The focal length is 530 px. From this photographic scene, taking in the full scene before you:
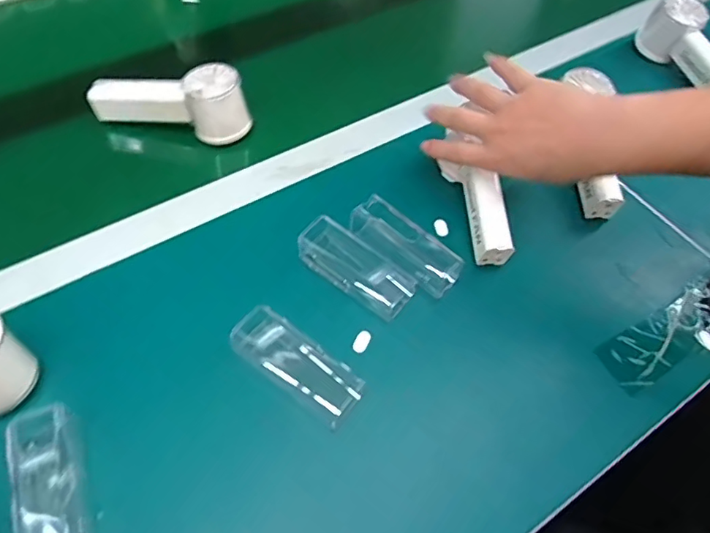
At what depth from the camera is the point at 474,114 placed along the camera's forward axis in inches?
17.95

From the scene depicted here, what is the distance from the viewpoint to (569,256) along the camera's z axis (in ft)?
1.716

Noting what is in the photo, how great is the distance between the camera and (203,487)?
0.398 meters

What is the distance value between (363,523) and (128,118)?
1.464 ft

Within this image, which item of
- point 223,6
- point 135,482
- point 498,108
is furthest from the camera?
point 223,6

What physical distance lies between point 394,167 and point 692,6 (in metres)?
0.428

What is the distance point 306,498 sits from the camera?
0.423 meters

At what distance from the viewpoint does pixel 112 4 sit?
32.96 inches

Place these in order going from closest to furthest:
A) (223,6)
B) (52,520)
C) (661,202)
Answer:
(52,520) → (661,202) → (223,6)

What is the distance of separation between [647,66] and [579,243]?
0.969 ft

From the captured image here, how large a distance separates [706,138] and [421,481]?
328 millimetres

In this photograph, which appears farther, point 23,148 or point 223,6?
point 223,6

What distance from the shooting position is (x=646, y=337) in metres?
0.444

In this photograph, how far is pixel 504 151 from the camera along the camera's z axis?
1.396 ft

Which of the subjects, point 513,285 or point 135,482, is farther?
point 513,285

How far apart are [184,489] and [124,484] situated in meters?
0.043

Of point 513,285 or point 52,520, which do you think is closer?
point 52,520

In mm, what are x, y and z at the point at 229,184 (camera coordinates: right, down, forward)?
(-121, -79, 516)

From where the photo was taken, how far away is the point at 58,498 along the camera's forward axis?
1.127 feet

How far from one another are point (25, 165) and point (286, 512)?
43.3 cm

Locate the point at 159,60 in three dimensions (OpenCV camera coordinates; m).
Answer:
(-0.336, -0.353, 0.915)

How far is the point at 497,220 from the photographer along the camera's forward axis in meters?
0.458

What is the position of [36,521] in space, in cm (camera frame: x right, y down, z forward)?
(-19.8, 15.8, 33.1)
